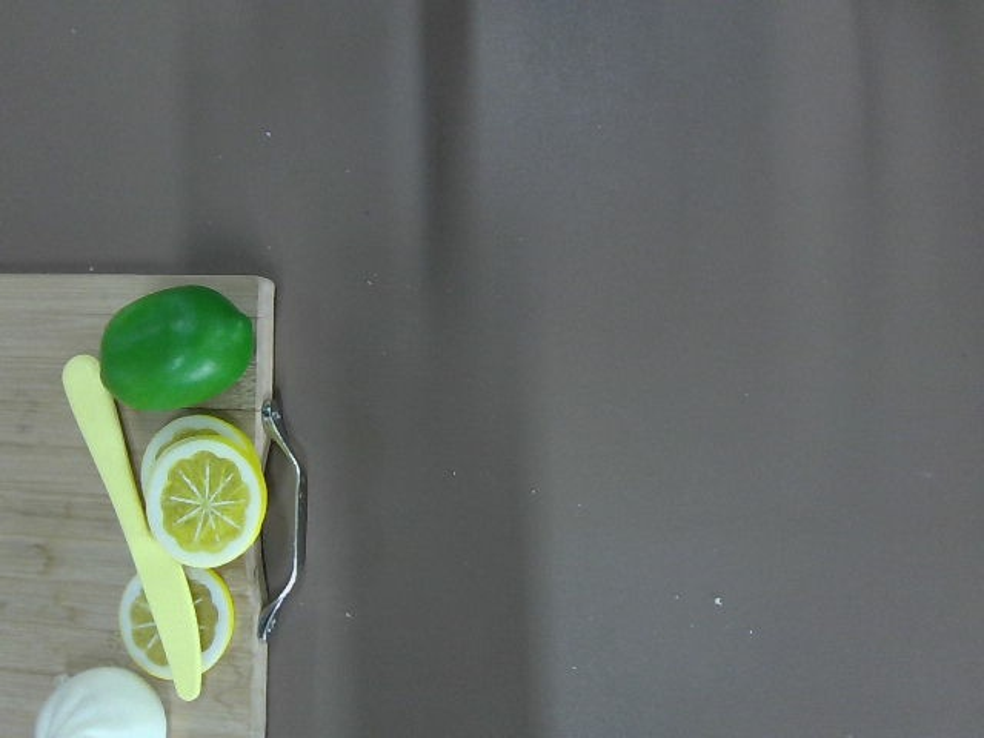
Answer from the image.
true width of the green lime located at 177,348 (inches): 2.6
